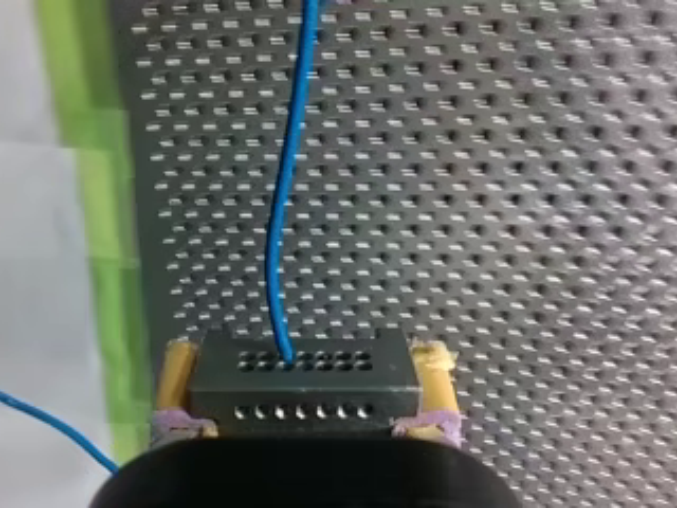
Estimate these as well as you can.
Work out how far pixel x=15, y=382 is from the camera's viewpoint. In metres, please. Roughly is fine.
Approximately 0.54 m.
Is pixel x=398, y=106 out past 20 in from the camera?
No.
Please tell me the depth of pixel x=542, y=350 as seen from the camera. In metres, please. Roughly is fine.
Approximately 0.43 m.
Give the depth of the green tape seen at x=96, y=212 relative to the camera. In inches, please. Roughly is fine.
Approximately 18 in.
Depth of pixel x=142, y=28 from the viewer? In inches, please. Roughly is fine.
Approximately 16 in.
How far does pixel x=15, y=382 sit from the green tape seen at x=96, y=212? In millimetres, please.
Approximately 197 mm.
